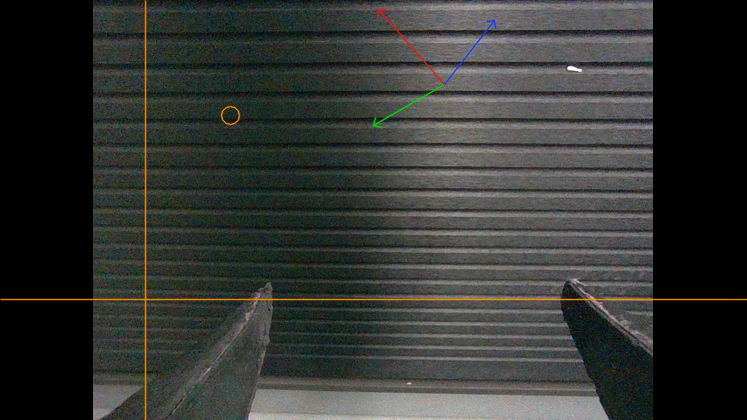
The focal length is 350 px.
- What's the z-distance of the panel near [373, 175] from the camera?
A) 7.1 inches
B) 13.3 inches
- B
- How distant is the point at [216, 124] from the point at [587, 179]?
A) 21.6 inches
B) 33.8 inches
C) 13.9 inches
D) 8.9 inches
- C
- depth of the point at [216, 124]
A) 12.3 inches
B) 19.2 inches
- A
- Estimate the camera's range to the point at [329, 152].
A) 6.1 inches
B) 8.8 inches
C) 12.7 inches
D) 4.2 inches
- C
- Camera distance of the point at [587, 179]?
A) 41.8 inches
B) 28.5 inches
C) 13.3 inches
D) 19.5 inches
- C
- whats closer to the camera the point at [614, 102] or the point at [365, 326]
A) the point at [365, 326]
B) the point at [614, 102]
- B
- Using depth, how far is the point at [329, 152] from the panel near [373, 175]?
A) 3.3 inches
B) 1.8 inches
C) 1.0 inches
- B
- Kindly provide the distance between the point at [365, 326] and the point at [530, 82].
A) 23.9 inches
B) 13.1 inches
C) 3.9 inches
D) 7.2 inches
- B
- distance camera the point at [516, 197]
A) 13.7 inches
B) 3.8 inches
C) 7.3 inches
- A
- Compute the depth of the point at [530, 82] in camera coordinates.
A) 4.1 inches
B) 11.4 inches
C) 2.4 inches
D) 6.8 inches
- B
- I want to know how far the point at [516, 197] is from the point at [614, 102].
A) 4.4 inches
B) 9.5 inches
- A
